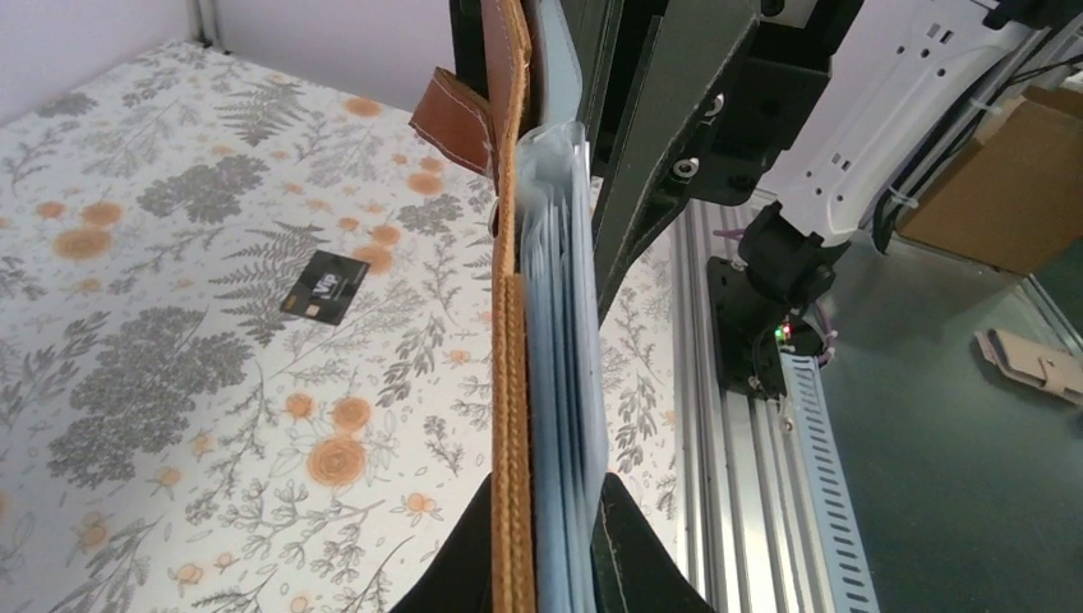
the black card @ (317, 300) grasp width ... 5cm
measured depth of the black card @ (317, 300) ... 49cm
